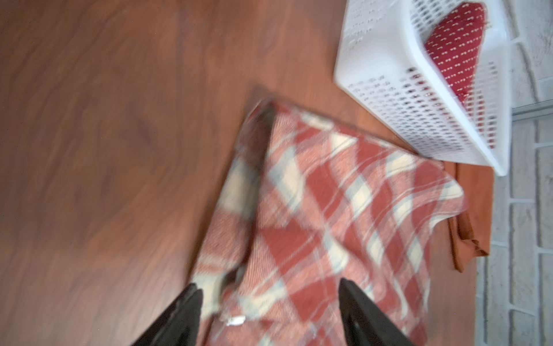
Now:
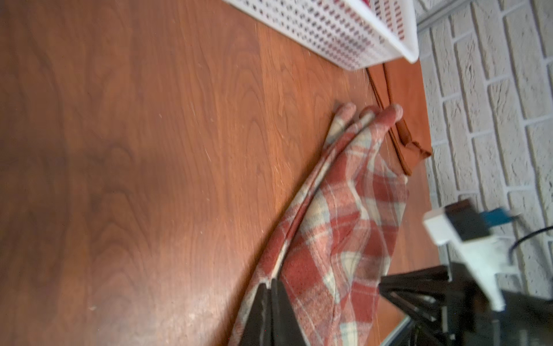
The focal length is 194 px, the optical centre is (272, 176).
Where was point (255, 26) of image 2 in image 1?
[356, 108]
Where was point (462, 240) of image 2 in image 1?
out of view
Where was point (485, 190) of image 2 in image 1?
[547, 318]
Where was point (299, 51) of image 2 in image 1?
[386, 133]
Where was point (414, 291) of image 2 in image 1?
out of view
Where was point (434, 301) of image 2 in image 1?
out of view
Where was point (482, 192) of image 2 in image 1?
[543, 318]
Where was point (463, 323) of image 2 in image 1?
out of view
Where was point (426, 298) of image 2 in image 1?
out of view
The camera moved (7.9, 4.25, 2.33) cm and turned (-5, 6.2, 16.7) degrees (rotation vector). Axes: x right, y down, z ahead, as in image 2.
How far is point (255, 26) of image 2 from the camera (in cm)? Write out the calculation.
Match in image 1: (356, 108)
Lens distortion: small, but non-square pixels can throw off triangulation
Depth by eye ≈ 25.2 cm
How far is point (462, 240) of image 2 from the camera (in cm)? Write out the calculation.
Match in image 1: out of view, so can't triangulate
Depth by eye ≈ 20.5 cm
